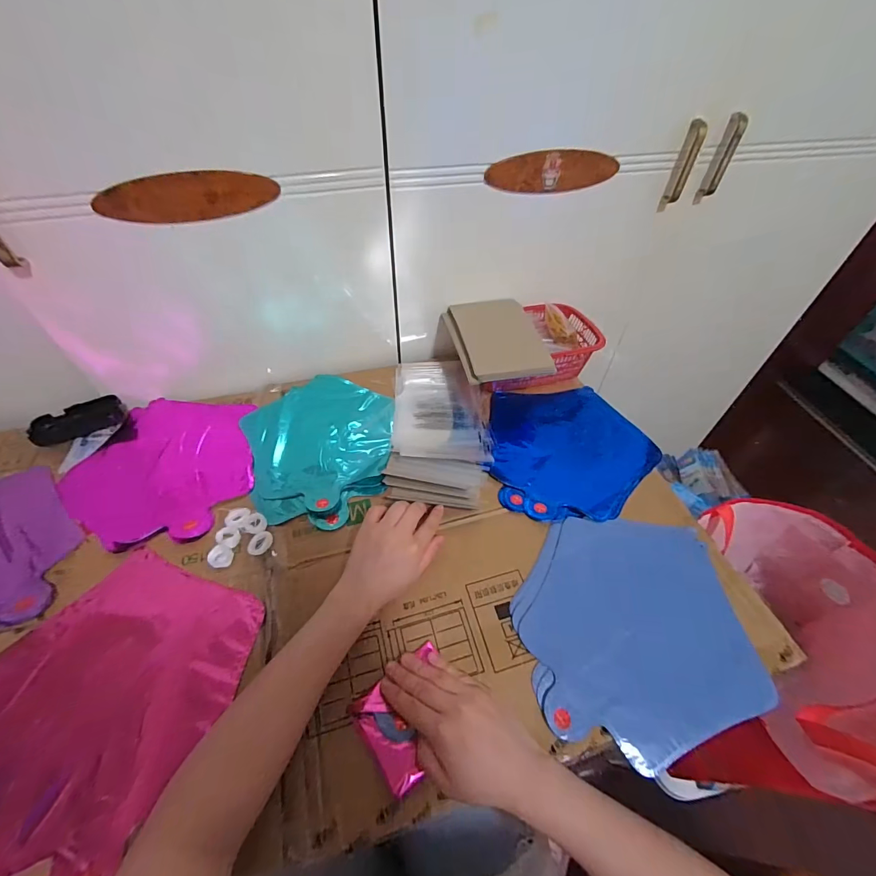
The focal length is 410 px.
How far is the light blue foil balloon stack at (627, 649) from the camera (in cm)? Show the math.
Endpoints: (565, 518), (686, 753)
True size ≈ 27.9 cm
Size in pixels = √((686 - 565)² + (753 - 518)²) = 264 px
Depth = focal length × true size / size in pixels = 410 × 27.9 / 264 = 43.3 cm
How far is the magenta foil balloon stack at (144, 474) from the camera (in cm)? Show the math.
Endpoints: (59, 480), (253, 479)
True size ≈ 26.3 cm
Size in pixels = √((253 - 59)² + (480 - 479)²) = 194 px
Depth = focal length × true size / size in pixels = 410 × 26.3 / 194 = 55.6 cm
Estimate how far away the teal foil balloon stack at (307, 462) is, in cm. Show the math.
Endpoints: (322, 375), (323, 530)
True size ≈ 22.1 cm
Size in pixels = √((323 - 322)² + (530 - 375)²) = 155 px
Depth = focal length × true size / size in pixels = 410 × 22.1 / 155 = 58.5 cm
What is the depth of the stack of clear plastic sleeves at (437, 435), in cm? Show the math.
Endpoints: (437, 361), (438, 504)
True size ≈ 21.9 cm
Size in pixels = √((438 - 437)² + (504 - 361)²) = 143 px
Depth = focal length × true size / size in pixels = 410 × 21.9 / 143 = 62.8 cm
